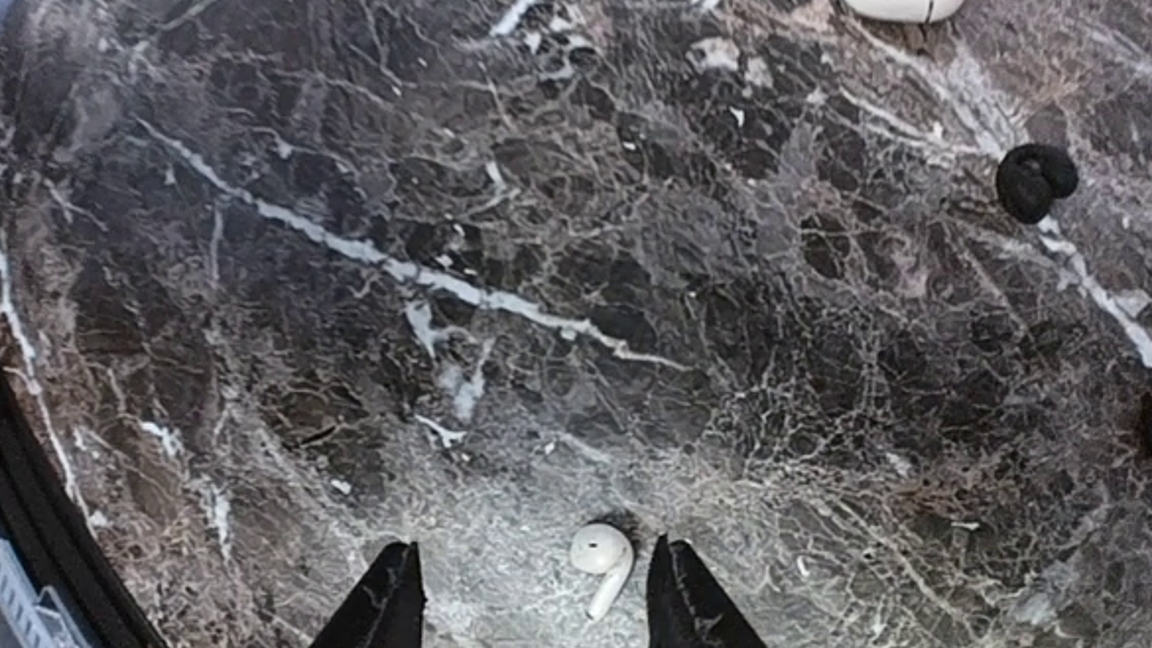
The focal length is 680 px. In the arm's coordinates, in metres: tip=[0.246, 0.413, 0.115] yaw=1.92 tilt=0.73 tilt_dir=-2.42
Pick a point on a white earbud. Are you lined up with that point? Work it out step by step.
White earbud: pixel (601, 550)
Where the gripper would land if lowered straight down: (645, 482)
Error right in the picture ≈ -0.011 m
Error up in the picture ≈ -0.018 m
Picture right, in the arm's axes = (cos(yaw), sin(yaw)) = (cos(1.92), sin(1.92)) = (-0.342, 0.940)
Picture up, in the arm's axes = (-sin(yaw), cos(yaw)) = (-0.940, -0.342)
Move = error right * picture right + error up * picture up = -0.011 * (-0.342, 0.940) + (-0.018) * (-0.940, -0.342) = (0.021, -0.004) m
New position = tip + move = (0.246, 0.413) + (0.021, -0.004) = (0.267, 0.409) m
Length of the move = sqrt(0.021^2 + (-0.004)^2) = 0.021 m
Lined up (within 0.02 m)? 0.021 >= 0.02, so no
